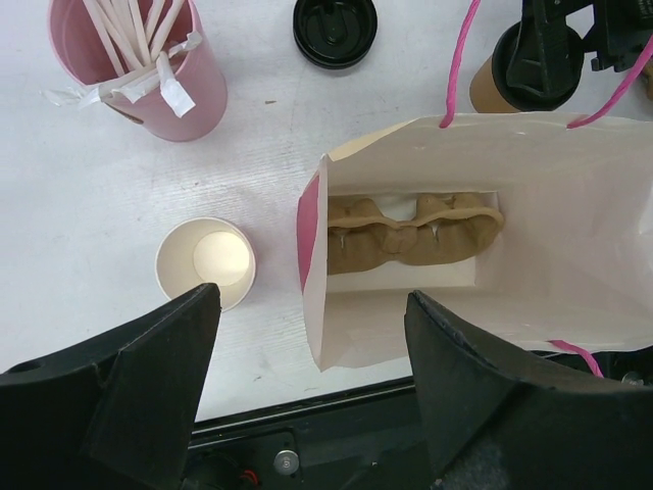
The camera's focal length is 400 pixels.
Considering only straight-line distance, is the brown pulp cup carrier more than 50cm from the gripper's fingertips?
No.
In this wrist-camera shot, is the brown pulp cup carrier to the right or the left of the lidless paper cup?
Right.
To bring the spare black lid to the lidless paper cup, should the robot move it toward the left or the right side of the image?
Left.
In the camera image, is the lidless paper cup up or down from the spare black lid?
Down.
